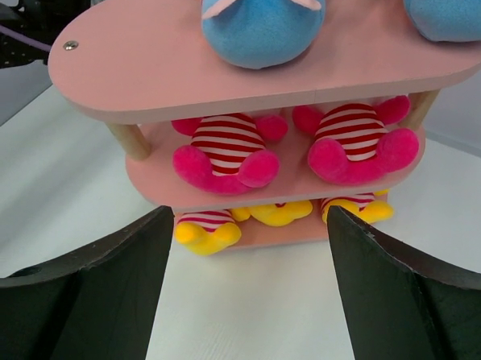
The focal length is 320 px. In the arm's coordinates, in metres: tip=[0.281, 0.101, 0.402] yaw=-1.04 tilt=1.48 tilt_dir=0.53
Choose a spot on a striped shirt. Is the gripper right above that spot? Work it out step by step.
Striped shirt: at (353, 124)
Where the gripper would land: (263, 330)
Offset right in the image ~ 0.104 m
Offset up in the image ~ 0.165 m
Image right, in the arm's axes = (cos(yaw), sin(yaw)) = (cos(-1.04), sin(-1.04)) = (0.506, -0.862)
Image up, in the arm's axes = (-sin(yaw), cos(yaw)) = (0.862, 0.506)
Move = offset right * image right + offset up * image up = 0.104 * (0.506, -0.862) + 0.165 * (0.862, 0.506) = (0.195, -0.006) m
Goal = tip + move = (0.281, 0.101) + (0.195, -0.006) = (0.476, 0.095) m
Distance to move = sqrt(0.195**2 + (-0.006)**2) = 0.195 m
Lined up (within 0.02 m)? 0.195 >= 0.02, so no
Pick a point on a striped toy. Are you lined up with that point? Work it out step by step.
Striped toy: at (353, 151)
Where the gripper would land: (263, 330)
Offset right in the image ~ 0.103 m
Offset up in the image ~ 0.139 m
Image right, in the arm's axes = (cos(yaw), sin(yaw)) = (cos(-1.04), sin(-1.04)) = (0.506, -0.862)
Image up, in the arm's axes = (-sin(yaw), cos(yaw)) = (0.862, 0.506)
Move = offset right * image right + offset up * image up = 0.103 * (0.506, -0.862) + 0.139 * (0.862, 0.506) = (0.172, -0.018) m
Goal = tip + move = (0.281, 0.101) + (0.172, -0.018) = (0.453, 0.083) m
Distance to move = sqrt(0.172**2 + (-0.018)**2) = 0.173 m
Lined up (within 0.02 m)? 0.173 >= 0.02, so no
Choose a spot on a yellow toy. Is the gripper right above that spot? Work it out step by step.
Yellow toy: at (279, 214)
Where the gripper would land: (263, 330)
Offset right in the image ~ 0.029 m
Offset up in the image ~ 0.149 m
Image right, in the arm's axes = (cos(yaw), sin(yaw)) = (cos(-1.04), sin(-1.04)) = (0.506, -0.862)
Image up, in the arm's axes = (-sin(yaw), cos(yaw)) = (0.862, 0.506)
Move = offset right * image right + offset up * image up = 0.029 * (0.506, -0.862) + 0.149 * (0.862, 0.506) = (0.143, 0.050) m
Goal = tip + move = (0.281, 0.101) + (0.143, 0.050) = (0.424, 0.151) m
Distance to move = sqrt(0.143**2 + 0.050**2) = 0.151 m
Lined up (within 0.02 m)? 0.151 >= 0.02, so no
